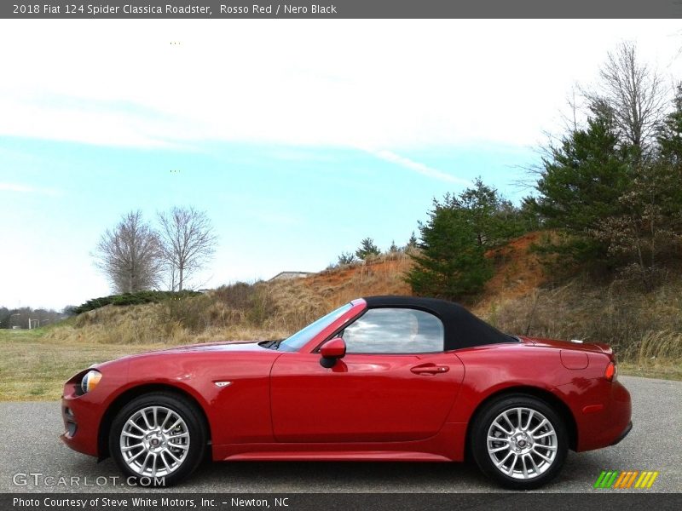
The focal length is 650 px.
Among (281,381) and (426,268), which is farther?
(426,268)

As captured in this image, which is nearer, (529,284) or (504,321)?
(504,321)

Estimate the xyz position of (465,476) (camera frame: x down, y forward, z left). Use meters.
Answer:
(1.70, 5.03, -0.96)

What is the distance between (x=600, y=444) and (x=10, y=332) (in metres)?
44.8

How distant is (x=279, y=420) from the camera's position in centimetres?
464

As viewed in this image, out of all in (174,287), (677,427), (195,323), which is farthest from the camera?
(174,287)

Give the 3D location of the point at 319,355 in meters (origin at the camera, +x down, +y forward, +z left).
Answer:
(0.74, 4.81, 0.16)

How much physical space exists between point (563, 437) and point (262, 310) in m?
28.8

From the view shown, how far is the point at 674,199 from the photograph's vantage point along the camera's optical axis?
23906mm

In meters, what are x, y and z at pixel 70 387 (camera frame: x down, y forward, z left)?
(1.01, 5.00, 2.07)

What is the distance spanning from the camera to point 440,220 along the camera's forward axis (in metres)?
30.5

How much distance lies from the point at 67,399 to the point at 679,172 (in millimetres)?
24643

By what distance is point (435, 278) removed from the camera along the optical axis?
1230 inches

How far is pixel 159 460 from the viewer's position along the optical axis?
15.4ft

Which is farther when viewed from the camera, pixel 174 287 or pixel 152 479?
pixel 174 287

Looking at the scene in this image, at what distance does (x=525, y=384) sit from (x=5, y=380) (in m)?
11.1

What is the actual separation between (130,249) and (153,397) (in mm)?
44579

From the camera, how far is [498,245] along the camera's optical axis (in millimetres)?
34406

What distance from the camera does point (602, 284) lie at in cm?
2692

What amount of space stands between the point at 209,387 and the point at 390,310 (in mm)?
1474

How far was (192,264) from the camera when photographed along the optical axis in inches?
1698

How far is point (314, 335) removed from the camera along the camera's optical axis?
5.01m

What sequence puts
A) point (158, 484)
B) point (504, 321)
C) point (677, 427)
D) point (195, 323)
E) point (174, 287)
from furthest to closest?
1. point (174, 287)
2. point (195, 323)
3. point (504, 321)
4. point (677, 427)
5. point (158, 484)
